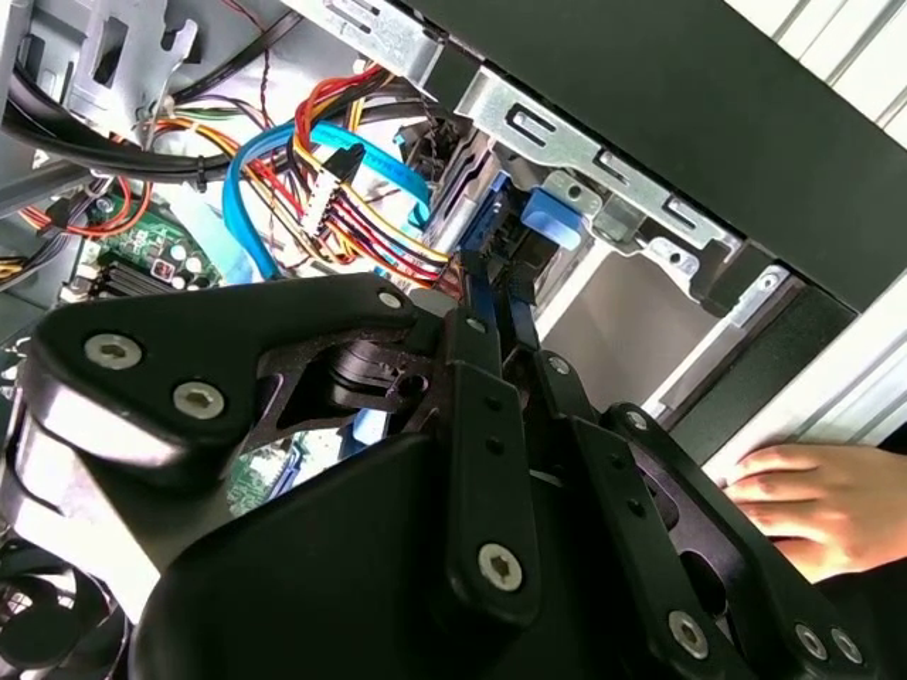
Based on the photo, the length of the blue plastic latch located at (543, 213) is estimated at 0.017 m.
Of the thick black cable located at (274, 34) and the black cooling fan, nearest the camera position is the thick black cable.
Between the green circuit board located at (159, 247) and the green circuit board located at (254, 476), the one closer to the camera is the green circuit board located at (159, 247).
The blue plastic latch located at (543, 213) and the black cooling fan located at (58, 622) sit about 0.357 m from each other.
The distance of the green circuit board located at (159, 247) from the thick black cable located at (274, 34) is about 0.127 m.
